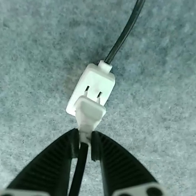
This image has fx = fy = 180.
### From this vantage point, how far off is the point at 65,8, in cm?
14.8 cm.

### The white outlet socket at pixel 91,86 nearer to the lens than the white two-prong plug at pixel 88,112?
No.

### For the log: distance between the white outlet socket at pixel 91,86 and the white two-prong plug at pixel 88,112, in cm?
3.3 cm.

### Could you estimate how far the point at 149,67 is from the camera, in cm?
16.8 cm.

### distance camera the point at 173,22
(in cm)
15.0 cm.

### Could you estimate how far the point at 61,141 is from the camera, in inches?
4.3 in.

